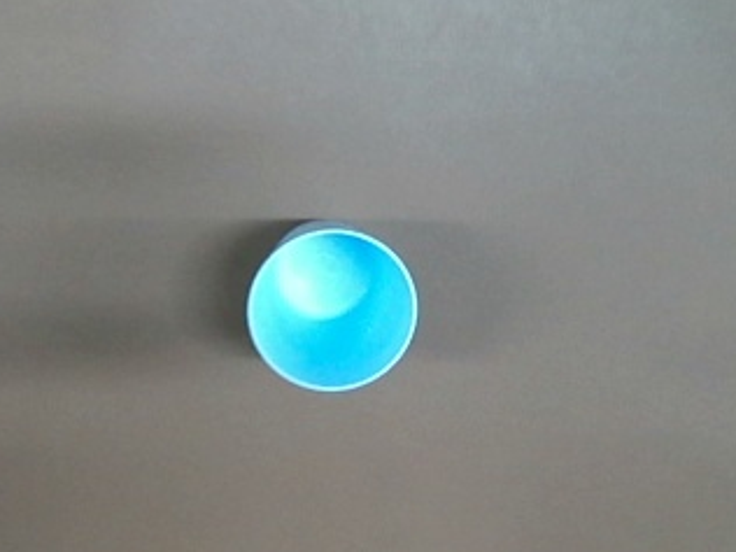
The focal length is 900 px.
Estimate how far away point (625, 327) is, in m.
0.491
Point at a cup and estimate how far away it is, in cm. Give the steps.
Pixel: (331, 310)
Edges: (295, 383), (369, 235)
Size in the image = sqrt((369 - 295)^2 + (383 - 235)^2) = 165 px
Physical size: about 8.4 cm
Distance from the camera = focal length * physical size / size in the image = 900 * 8.4 / 165 = 45.8 cm
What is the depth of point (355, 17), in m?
0.446
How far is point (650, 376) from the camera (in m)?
0.499
